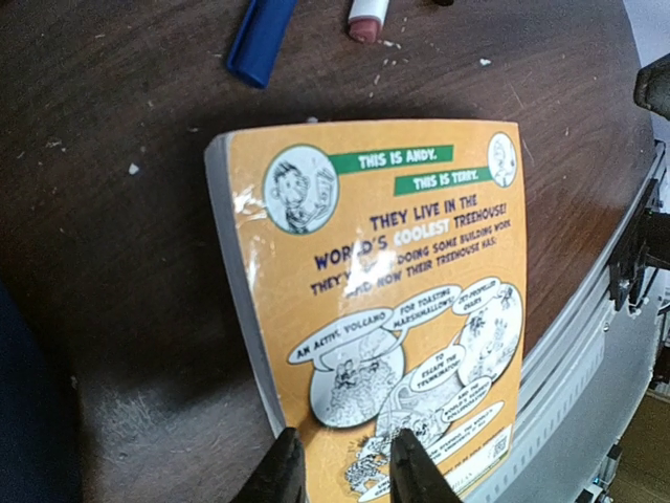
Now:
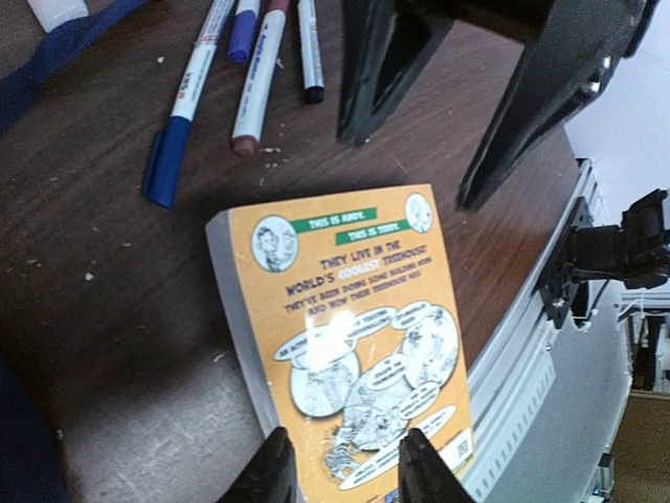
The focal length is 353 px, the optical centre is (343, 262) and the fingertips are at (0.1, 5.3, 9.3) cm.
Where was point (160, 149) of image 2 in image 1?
[256, 11]
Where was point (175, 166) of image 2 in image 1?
[276, 34]
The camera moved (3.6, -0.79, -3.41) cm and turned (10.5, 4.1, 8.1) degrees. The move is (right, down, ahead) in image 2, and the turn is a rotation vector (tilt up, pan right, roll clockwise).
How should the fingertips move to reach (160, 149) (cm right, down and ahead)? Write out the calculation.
In image 1: (256, 11)
Lens distortion: too large to triangulate
Depth ≈ 13.6 cm
Right of the camera ≈ -8.1 cm
Down from the camera ≈ -5.0 cm
Offset = (right, down, depth) - fingertips = (-8.1, -5.0, 13.6) - (0.1, 5.3, 9.3) = (-8.2, -10.3, 4.3) cm
If I closed now, would that point be between the fingertips? no
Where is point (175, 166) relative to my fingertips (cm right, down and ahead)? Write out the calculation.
In image 1: (276, 34)
Lens distortion: too large to triangulate
Depth ≈ 13.7 cm
Right of the camera ≈ -7.3 cm
Down from the camera ≈ -4.1 cm
Offset = (right, down, depth) - fingertips = (-7.3, -4.1, 13.7) - (0.1, 5.3, 9.3) = (-7.4, -9.4, 4.4) cm
If I closed now, would that point be between the fingertips? no
